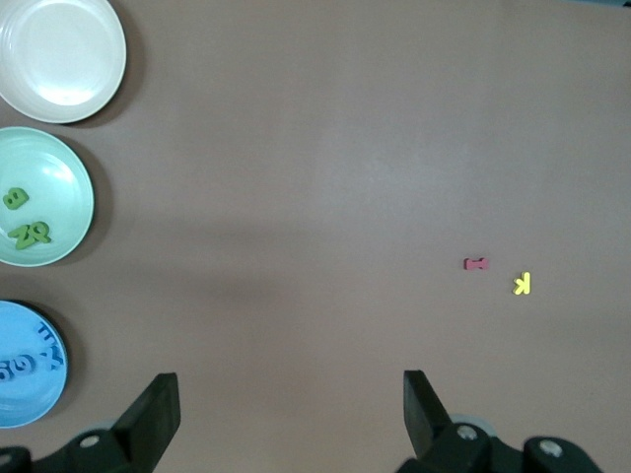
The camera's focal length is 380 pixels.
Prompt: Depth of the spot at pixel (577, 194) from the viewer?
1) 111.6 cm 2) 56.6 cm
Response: 2

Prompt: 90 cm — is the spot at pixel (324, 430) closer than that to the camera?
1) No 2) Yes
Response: 2

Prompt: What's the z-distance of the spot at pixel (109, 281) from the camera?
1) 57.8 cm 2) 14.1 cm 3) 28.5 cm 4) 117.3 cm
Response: 1

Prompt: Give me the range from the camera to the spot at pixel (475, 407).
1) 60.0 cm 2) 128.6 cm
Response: 1

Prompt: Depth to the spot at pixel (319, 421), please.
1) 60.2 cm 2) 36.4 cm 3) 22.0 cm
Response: 1

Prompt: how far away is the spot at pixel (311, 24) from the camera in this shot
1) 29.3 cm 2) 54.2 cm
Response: 2

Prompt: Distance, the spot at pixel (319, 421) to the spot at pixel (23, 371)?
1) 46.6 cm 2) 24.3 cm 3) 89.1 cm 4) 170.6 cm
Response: 1

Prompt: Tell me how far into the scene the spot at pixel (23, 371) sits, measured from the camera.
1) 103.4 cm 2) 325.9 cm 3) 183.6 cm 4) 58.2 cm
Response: 4

